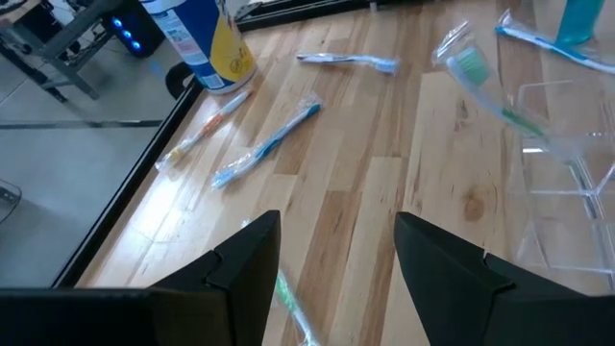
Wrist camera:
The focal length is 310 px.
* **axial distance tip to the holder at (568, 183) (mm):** 160
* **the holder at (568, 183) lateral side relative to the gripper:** right
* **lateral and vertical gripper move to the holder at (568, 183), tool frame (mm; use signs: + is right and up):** [220, -45]
